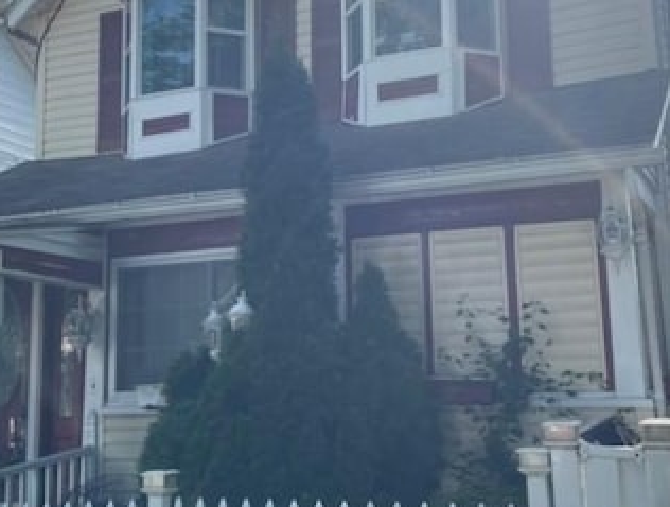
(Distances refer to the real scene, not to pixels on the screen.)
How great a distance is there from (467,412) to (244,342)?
7.05ft

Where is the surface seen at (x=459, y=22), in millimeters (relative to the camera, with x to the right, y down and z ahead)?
(1232, -2298, 9260)

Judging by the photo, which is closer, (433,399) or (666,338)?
(433,399)

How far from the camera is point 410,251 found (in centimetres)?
831

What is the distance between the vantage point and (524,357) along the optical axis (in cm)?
778

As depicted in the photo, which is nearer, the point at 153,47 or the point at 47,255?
the point at 47,255

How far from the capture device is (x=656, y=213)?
923 cm

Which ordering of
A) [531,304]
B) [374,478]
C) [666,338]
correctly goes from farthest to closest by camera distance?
[666,338]
[531,304]
[374,478]

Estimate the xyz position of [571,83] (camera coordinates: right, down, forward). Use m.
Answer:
(2.28, -1.64, 9.01)

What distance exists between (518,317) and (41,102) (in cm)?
694

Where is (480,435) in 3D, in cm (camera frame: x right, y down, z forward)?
(119, 148, 781)

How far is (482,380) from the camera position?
25.7 ft

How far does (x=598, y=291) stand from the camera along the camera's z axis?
25.0 feet

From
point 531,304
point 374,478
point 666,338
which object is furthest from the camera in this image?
point 666,338

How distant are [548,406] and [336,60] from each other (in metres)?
4.46

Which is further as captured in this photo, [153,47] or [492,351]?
[153,47]

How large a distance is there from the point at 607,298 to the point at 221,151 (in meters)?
4.43

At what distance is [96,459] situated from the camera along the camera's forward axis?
9231 millimetres

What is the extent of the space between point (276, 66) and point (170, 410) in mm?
2877

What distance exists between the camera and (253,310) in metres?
7.05

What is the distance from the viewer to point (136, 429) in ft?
30.2

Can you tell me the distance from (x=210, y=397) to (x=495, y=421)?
235 cm

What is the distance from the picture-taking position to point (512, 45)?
30.7 ft
